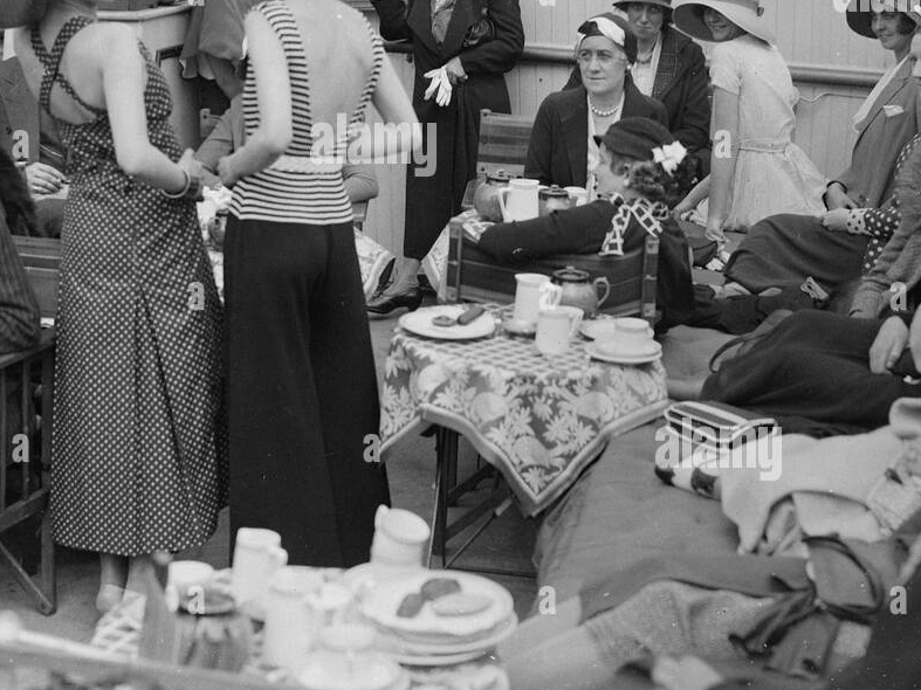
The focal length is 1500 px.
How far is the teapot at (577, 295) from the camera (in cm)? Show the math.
Edge pixels: (552, 276), (604, 299)
True size ~ 17.8 cm
Apparent size = sqrt((604 - 552)**2 + (299 - 276)**2) = 57 px
Distance from the camera = focal length * true size / apparent size = 1500 * 17.8 / 57 = 468.4 cm
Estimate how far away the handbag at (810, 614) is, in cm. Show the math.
Edge pixels: (889, 539), (793, 675)
True size ~ 33.8 cm
Apparent size = sqrt((889 - 793)**2 + (675 - 539)**2) = 166 px
Distance from the camera = focal length * true size / apparent size = 1500 * 33.8 / 166 = 305.4 cm
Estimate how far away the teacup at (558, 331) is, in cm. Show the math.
Edge pixels: (558, 306), (558, 354)
True size ~ 13.9 cm
Apparent size = 354 - 306 = 48 px
Distance from the camera = focal length * true size / apparent size = 1500 * 13.9 / 48 = 434.4 cm
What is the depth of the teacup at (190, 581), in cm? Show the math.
Edge pixels: (174, 560), (174, 610)
True size ~ 9.0 cm
Apparent size = 610 - 560 = 50 px
Distance from the camera = focal length * true size / apparent size = 1500 * 9.0 / 50 = 270.0 cm
